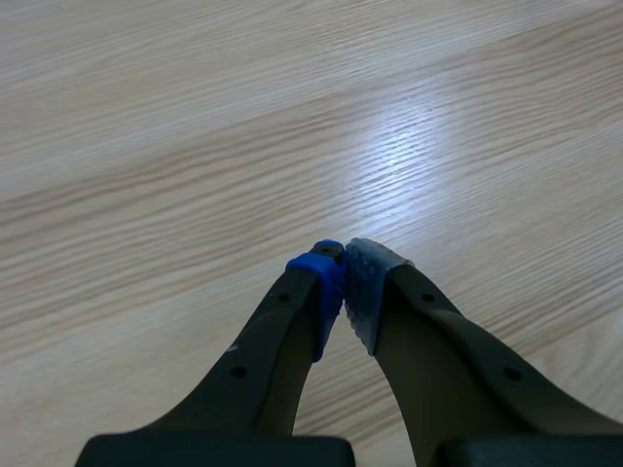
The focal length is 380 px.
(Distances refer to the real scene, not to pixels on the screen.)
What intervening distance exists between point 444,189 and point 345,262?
9.9 cm

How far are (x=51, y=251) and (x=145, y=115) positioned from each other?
85 mm

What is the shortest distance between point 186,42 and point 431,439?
243 millimetres

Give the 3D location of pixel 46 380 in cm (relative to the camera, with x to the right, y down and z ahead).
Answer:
(-10.6, 5.5, 15.0)

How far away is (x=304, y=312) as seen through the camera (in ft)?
0.29

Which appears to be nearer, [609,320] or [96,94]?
[609,320]

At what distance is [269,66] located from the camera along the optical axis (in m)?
0.22

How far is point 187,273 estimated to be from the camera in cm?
16.9

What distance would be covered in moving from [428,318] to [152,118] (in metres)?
0.19

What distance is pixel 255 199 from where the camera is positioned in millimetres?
186

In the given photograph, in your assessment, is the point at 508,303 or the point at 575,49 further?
the point at 575,49

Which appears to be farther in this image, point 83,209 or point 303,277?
point 83,209

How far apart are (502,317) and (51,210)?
0.21 m

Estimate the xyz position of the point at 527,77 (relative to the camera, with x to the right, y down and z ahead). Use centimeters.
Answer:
(12.6, -9.7, 22.4)

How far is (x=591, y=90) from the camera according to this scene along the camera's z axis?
221mm

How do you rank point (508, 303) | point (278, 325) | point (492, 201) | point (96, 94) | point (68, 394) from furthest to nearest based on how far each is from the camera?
1. point (96, 94)
2. point (492, 201)
3. point (508, 303)
4. point (68, 394)
5. point (278, 325)

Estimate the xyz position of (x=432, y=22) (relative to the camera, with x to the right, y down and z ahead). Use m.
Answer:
(0.075, -0.139, 0.242)

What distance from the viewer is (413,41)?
0.23 metres

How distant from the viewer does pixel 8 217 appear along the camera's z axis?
0.18 metres

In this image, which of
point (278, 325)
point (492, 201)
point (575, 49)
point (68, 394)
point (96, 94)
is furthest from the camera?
point (575, 49)

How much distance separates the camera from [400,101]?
0.21m

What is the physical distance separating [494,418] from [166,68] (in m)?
0.23

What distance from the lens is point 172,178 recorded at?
18.9cm
